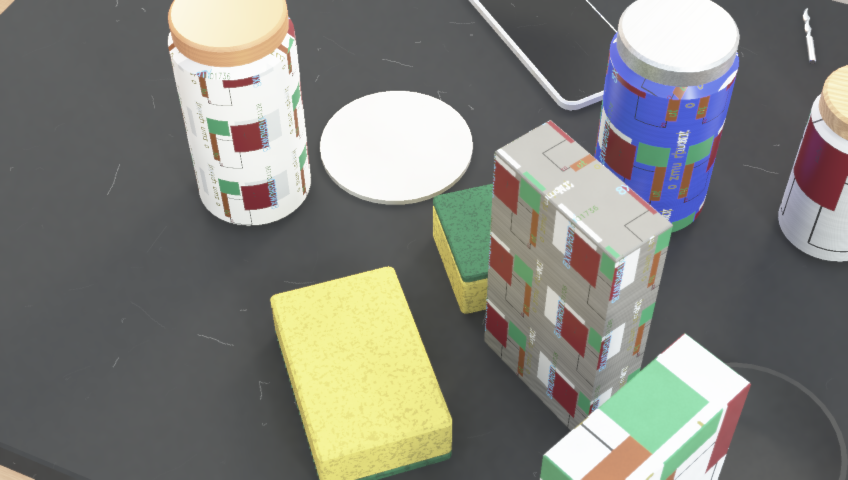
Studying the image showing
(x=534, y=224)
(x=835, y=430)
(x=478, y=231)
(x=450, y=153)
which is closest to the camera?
(x=534, y=224)

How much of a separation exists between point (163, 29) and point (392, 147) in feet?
0.697

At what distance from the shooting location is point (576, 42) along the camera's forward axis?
90.7 cm

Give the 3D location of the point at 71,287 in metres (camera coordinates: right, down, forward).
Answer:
(-0.217, 0.029, 0.777)

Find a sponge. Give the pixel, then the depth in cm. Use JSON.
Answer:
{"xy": [361, 378], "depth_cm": 68.8}

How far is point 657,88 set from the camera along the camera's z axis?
70.5 centimetres

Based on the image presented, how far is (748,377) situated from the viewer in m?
0.709

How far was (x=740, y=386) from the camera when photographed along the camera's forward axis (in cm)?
53.7

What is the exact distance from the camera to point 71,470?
695 mm

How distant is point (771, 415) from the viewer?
70.6cm

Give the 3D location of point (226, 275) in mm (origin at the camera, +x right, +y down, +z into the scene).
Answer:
(-123, 22, 782)

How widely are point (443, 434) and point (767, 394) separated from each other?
0.186 metres

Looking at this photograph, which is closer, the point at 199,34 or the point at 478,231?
the point at 199,34

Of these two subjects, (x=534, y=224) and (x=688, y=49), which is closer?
(x=534, y=224)

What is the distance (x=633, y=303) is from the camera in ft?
2.042

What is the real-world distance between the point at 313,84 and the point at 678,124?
0.286 meters

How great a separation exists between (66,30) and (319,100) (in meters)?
0.205

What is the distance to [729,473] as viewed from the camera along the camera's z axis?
0.688 m
